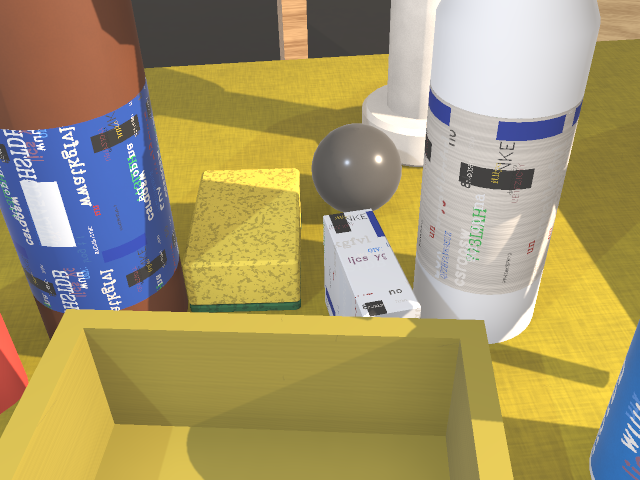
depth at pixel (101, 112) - 0.316 m
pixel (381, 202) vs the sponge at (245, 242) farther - pixel (381, 202)
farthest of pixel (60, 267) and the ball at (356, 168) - the ball at (356, 168)
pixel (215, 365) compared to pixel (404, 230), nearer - pixel (215, 365)
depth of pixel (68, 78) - 0.298 m
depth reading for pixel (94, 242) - 0.349 m
